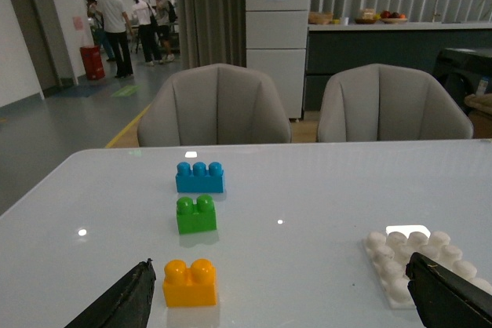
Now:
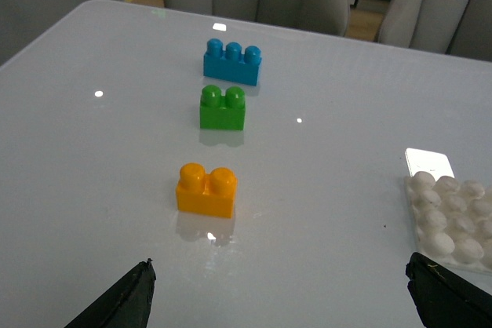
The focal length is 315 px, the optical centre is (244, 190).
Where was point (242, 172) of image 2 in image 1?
[221, 264]
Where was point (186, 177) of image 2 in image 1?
[170, 273]
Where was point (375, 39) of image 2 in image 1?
[317, 140]
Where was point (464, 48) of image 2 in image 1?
[389, 133]
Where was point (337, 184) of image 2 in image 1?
[305, 258]
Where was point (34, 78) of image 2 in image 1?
[31, 220]
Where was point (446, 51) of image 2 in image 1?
[377, 138]
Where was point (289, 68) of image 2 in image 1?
[249, 174]
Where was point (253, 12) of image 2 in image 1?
[213, 138]
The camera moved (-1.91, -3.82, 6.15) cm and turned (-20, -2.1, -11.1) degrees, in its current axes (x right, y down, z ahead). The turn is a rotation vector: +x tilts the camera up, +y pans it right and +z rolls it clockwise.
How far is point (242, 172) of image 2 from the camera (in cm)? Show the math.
Same point in image 1: (221, 264)
Lens distortion: small
With the camera's turn undone = (221, 264) rotated by (20, 2.1, 11.1) degrees = (230, 149)
Shift in y = 149 - 172 = -23 px
Pixels from centre = 149 - 190 = -41 px
Depth = (focal length * move down - pixels from centre * move ahead) / shift = (315 * (-3.82) - (-41) * 6.15) / (-23) = (-1203.3 - (-252.15)) / (-23) = -951.15 / (-23) = 41.4 cm
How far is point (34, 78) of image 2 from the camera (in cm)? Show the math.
Same point in image 1: (31, 220)
Lens distortion: small
With the camera's turn undone = (31, 220) rotated by (20, 2.1, 11.1) degrees = (46, 67)
Shift in x = 46 - 34 = 12 px
Pixels from centre = 46 - 244 = -198 px
Depth = (focal length * move right - pixels from centre * move ahead) / shift = (315 * (-1.91) - (-198) * 6.15) / 12 = (-601.65 - (-1217.7)) / 12 = 616.05 / 12 = 51.3 cm
